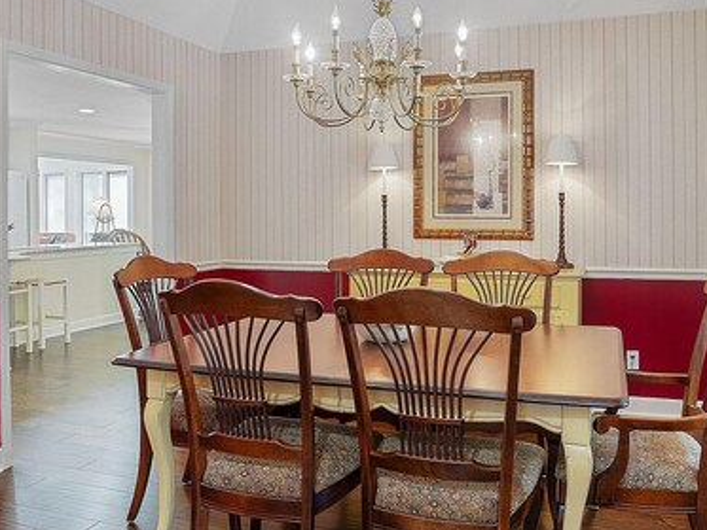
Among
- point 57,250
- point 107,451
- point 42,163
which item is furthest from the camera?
point 42,163

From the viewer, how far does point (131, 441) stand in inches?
146

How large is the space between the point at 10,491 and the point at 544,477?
7.66 ft

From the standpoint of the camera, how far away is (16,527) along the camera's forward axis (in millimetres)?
2782

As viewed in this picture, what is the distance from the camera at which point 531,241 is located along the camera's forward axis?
4.09 metres

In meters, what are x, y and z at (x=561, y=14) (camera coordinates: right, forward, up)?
(1.29, 3.88, 1.55)

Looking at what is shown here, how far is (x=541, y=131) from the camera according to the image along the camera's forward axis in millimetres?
4012

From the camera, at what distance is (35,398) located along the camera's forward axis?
14.9ft

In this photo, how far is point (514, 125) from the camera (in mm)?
4058

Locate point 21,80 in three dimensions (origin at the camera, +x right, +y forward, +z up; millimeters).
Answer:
(-2801, 5755, 1581)

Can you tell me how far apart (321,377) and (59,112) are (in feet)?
21.9

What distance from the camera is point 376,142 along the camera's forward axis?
14.6 feet

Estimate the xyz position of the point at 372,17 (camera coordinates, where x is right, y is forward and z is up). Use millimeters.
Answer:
(129, 4252, 1634)

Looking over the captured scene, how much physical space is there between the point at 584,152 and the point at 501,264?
1.48m

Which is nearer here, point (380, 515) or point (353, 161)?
point (380, 515)

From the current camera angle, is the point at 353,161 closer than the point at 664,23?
No

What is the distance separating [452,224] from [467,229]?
0.36 feet

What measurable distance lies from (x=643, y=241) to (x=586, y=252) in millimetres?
342

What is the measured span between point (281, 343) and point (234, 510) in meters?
0.59

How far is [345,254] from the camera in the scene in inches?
180

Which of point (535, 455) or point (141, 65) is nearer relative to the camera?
point (535, 455)

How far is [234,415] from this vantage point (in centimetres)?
210

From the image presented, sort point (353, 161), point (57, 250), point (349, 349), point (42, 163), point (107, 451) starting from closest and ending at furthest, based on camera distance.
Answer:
1. point (349, 349)
2. point (107, 451)
3. point (353, 161)
4. point (57, 250)
5. point (42, 163)
